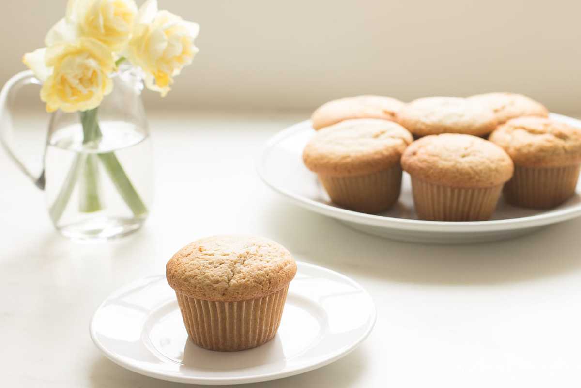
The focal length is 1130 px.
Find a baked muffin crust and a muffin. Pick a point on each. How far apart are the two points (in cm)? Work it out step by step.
Baked muffin crust: at (230, 268), depth ≈ 62.4 cm
Muffin: at (230, 290), depth ≈ 61.7 cm
Offset in the image plane ≈ 1.2 cm
Depth offset = 62.4 - 61.7 = 0.7 cm
Distance = √(offset in the image plane² + depth offset²) = √(1.2² + 0.7²) = 1.4 cm
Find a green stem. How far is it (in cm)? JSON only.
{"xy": [93, 173], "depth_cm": 77.1}
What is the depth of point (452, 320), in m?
0.678
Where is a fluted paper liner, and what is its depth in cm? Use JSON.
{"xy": [232, 320], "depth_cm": 62.5}
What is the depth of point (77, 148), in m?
0.763
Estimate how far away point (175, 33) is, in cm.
71.3
